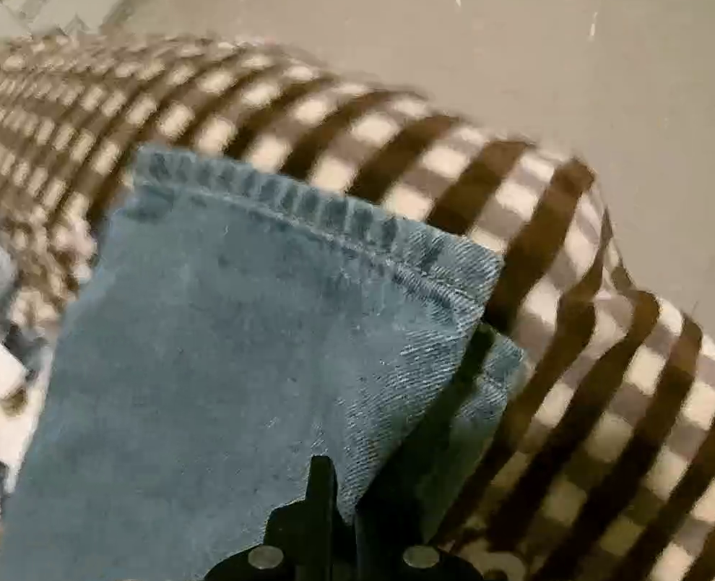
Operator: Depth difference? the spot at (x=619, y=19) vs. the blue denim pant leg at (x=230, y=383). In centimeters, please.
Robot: 43.3
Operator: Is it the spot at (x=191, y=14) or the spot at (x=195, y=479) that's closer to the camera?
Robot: spot at (x=195, y=479)
